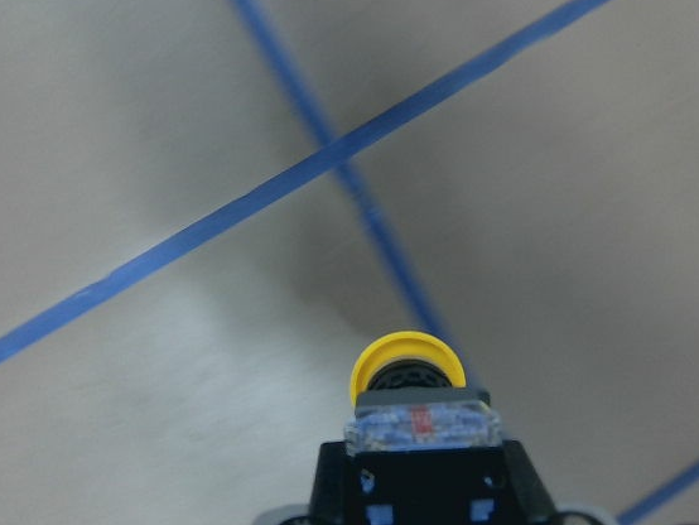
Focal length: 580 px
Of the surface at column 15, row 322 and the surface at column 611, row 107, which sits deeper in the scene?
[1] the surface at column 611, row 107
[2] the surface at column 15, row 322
[1]

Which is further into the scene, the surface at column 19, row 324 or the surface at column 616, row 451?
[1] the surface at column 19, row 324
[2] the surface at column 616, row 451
[2]

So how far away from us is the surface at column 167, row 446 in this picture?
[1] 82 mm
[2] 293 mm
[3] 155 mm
[2]

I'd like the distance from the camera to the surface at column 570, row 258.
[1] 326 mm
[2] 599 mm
[1]

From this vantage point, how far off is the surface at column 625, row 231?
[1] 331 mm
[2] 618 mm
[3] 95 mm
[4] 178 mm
[1]

